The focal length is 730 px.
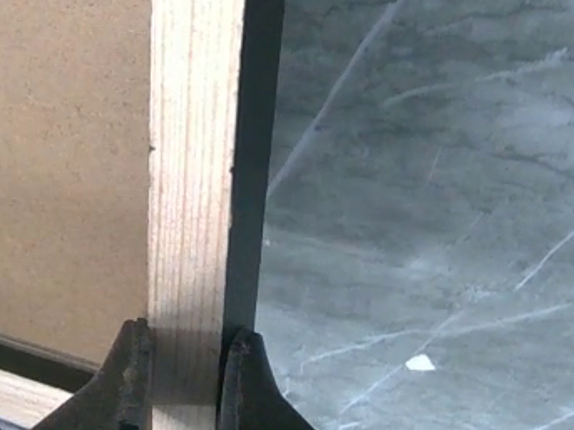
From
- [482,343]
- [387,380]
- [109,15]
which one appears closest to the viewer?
[109,15]

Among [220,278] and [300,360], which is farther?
[300,360]

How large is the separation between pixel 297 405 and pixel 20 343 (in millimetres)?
152

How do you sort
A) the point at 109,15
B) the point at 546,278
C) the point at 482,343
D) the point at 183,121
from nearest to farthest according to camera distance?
the point at 183,121 < the point at 109,15 < the point at 546,278 < the point at 482,343

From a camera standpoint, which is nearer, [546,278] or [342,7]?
[342,7]

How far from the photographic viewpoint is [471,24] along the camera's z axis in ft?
0.579

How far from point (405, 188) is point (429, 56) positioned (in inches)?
1.63

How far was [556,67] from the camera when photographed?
0.177 m

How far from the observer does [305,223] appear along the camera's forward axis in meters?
0.231

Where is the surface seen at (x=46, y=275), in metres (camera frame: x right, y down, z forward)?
(-0.053, 0.013, 0.155)

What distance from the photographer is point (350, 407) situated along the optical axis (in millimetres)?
283

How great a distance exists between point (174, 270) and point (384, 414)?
181 millimetres

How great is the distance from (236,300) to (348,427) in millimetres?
181

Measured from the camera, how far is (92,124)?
0.139m

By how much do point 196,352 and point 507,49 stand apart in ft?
0.352

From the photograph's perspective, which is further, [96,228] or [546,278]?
[546,278]

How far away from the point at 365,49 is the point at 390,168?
36mm

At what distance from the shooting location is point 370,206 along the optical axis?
21.9cm

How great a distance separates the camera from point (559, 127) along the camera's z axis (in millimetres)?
186

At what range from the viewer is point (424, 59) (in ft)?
0.608

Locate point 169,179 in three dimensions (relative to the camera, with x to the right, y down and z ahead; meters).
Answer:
(-0.019, -0.005, 0.113)

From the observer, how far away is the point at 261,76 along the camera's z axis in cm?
11.5

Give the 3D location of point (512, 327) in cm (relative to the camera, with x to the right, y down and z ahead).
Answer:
(7.0, 3.5, 23.1)
